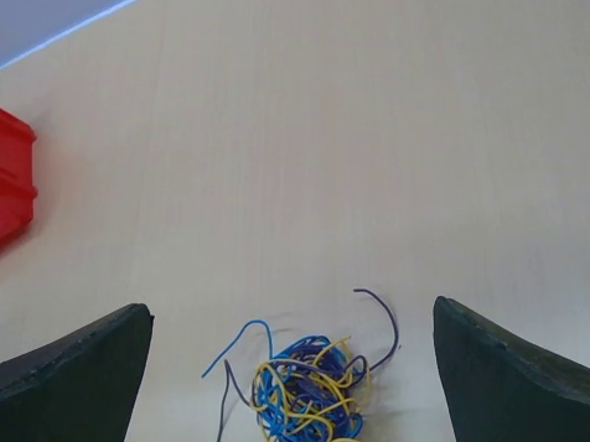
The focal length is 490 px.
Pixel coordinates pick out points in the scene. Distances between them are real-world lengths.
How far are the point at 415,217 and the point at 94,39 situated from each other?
1.671 feet

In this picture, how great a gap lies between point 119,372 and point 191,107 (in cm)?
40.4

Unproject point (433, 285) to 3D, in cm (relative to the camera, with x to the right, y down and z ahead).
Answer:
(8.8, 4.1, 30.9)

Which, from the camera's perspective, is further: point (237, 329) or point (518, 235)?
point (237, 329)

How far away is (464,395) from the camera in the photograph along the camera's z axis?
0.118 meters

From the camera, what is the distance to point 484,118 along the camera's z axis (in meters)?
0.339

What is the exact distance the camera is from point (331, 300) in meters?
0.338

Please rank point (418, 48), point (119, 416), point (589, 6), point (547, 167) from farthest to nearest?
point (418, 48), point (589, 6), point (547, 167), point (119, 416)

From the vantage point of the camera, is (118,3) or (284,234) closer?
(284,234)

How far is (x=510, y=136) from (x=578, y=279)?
10.6cm

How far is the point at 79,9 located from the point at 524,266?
24.89 inches

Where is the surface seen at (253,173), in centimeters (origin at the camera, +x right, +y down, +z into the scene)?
(-3.5, -3.9, 41.9)

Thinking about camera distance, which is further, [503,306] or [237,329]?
[237,329]

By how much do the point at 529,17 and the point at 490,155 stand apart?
11.3 centimetres

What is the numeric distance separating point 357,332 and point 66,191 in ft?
1.243

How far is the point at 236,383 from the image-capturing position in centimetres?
34.7

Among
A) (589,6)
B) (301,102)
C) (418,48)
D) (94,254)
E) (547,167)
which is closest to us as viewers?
(547,167)

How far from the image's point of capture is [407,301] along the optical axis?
0.312 meters

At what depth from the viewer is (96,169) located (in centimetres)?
52.8

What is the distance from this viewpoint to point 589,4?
337 mm

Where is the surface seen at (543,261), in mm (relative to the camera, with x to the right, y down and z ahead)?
(147, 24, 283)

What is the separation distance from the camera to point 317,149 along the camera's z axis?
39.7cm

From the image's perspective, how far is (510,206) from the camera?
30.6 centimetres
